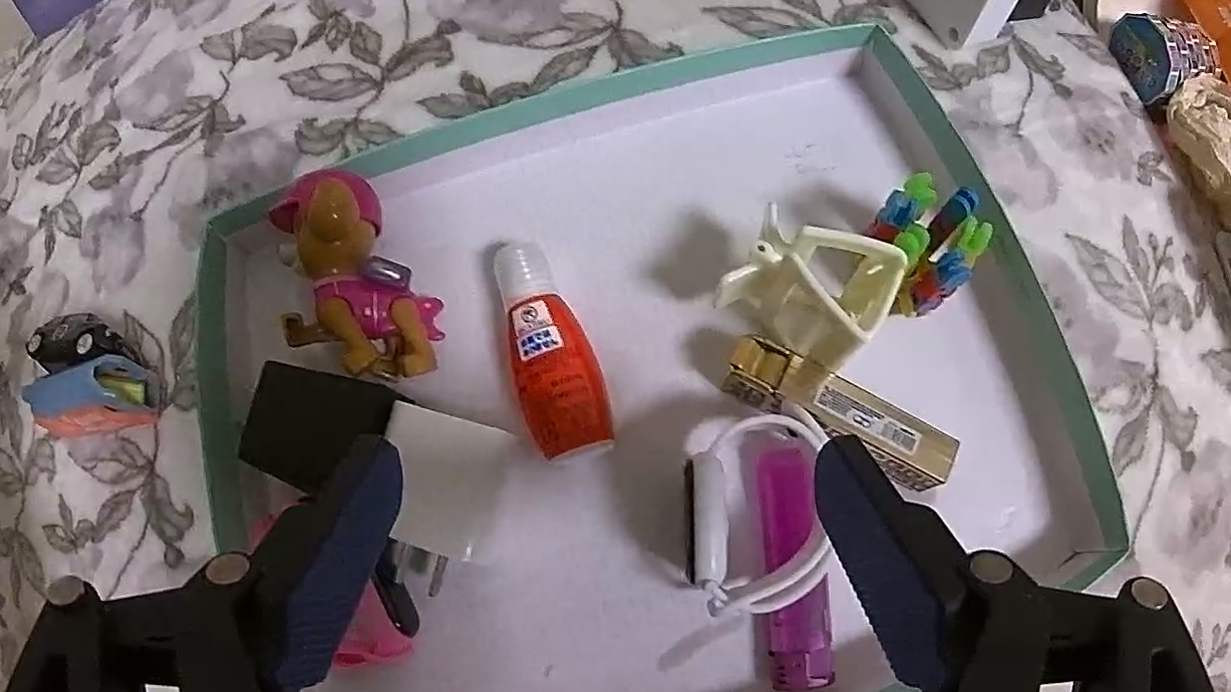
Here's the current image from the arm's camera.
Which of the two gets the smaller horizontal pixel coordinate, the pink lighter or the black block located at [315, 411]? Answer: The black block.
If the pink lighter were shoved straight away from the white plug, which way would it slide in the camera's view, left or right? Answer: Right.
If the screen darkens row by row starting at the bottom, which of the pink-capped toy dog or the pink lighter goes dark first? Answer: The pink lighter.
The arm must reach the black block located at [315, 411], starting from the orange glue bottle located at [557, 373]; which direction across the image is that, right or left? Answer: Left.
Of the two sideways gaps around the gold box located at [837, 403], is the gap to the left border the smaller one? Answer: No.
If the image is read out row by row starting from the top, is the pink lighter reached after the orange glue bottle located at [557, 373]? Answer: Yes.
